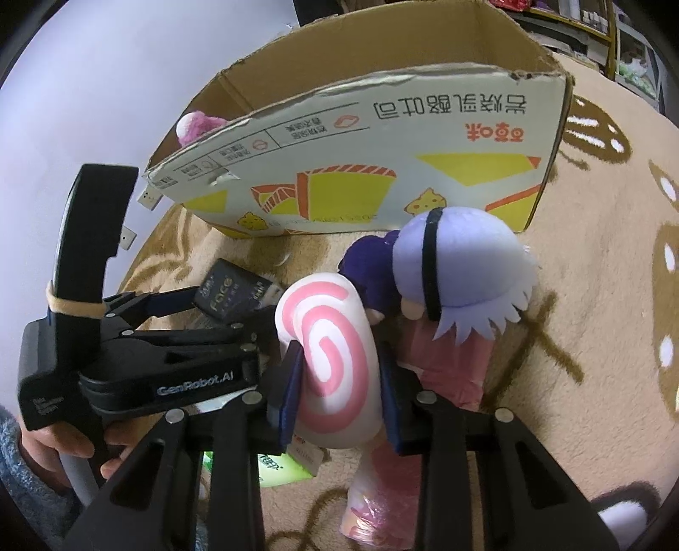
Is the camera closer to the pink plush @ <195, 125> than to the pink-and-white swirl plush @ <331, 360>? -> no
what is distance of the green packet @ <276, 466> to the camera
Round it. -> Approximately 11 cm.
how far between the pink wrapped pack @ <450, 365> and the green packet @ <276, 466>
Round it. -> Estimated: 10 cm.
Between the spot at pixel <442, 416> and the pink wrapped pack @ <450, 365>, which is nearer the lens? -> Looks like the spot at pixel <442, 416>.
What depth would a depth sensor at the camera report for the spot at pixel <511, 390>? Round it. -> Approximately 11 cm.
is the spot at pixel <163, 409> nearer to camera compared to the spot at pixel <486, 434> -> no
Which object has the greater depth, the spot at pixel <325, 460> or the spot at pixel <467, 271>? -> The spot at pixel <325, 460> is the more distant one.
